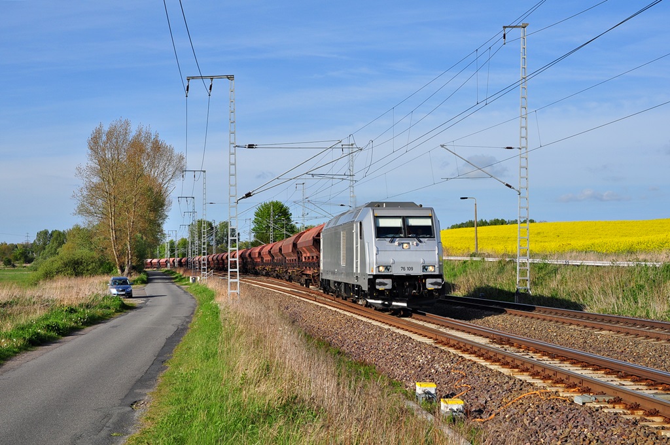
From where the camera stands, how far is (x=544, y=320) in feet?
59.4

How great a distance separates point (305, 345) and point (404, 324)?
552cm

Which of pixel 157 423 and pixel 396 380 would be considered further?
pixel 396 380

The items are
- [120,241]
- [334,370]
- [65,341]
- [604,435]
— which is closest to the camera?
[604,435]

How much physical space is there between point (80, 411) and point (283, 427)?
12.3 feet

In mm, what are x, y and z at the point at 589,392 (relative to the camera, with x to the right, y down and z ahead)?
(3604, 2407, 9031)

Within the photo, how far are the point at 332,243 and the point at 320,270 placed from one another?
458 centimetres

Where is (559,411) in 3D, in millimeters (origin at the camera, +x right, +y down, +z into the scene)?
(2839, 2385, 8047)

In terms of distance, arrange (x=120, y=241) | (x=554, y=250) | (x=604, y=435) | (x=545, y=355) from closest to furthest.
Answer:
1. (x=604, y=435)
2. (x=545, y=355)
3. (x=554, y=250)
4. (x=120, y=241)

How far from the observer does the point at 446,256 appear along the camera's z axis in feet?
141

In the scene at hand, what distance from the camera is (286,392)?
8.41 m

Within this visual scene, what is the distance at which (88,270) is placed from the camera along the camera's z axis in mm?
57469

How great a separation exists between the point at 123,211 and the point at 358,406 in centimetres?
5204

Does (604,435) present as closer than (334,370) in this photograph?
Yes

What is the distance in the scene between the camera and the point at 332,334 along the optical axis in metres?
16.9

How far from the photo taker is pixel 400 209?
20.3 metres

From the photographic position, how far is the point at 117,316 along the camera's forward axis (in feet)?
85.5

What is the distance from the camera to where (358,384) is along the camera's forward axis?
29.9 feet

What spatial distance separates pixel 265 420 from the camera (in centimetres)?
741

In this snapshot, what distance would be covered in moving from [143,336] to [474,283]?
18328mm

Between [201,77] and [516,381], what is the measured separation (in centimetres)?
1973

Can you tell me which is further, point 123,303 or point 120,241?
point 120,241

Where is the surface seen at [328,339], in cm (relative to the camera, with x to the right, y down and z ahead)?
(-17, 292, 1581)
